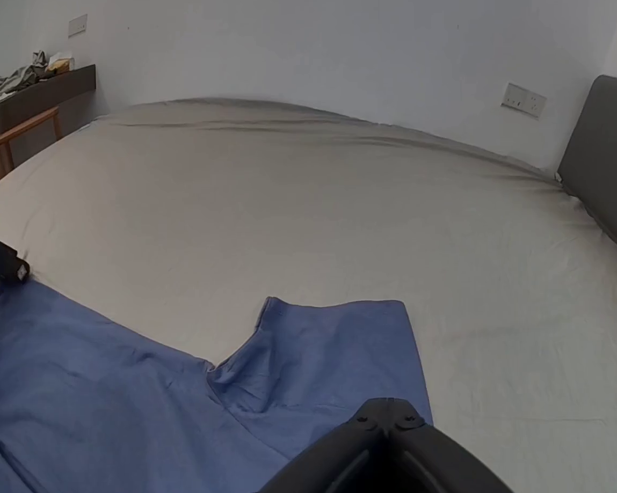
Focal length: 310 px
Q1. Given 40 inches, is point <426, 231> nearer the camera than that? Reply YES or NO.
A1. YES.

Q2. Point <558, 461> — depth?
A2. The depth is 182 millimeters.

